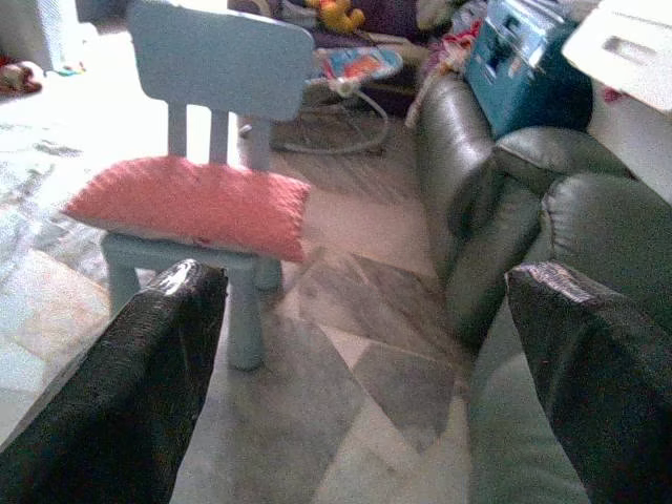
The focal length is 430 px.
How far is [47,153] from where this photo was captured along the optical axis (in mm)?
1485

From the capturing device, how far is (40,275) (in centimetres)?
105.1

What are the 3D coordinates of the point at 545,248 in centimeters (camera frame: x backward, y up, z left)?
(-62.8, -0.2, -30.9)

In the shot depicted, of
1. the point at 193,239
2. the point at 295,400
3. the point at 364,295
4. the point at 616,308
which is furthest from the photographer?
the point at 364,295

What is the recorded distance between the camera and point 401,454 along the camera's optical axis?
84.2 centimetres

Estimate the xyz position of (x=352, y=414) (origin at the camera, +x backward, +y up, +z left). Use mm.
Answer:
(-888, -348, -34)

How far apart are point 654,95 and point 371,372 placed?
719mm

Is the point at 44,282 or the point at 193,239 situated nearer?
the point at 193,239

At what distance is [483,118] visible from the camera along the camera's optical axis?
3.670 feet

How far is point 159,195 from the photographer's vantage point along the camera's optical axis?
77.8 cm

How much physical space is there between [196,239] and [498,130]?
2.317ft

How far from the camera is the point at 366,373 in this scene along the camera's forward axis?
96.7cm

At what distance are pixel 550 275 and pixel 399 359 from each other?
0.959 meters

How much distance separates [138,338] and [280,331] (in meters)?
0.984

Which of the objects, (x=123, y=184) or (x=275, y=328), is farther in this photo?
(x=275, y=328)

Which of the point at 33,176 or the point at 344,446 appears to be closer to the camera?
the point at 344,446

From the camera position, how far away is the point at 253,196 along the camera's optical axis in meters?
0.824

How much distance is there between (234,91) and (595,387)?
2.916 ft

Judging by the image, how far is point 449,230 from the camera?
3.393ft

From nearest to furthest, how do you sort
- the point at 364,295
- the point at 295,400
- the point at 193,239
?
the point at 193,239 < the point at 295,400 < the point at 364,295

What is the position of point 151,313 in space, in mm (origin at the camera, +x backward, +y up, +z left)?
(-71, -11, 31)

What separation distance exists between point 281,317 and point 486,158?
60.1cm

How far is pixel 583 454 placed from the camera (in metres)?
0.074
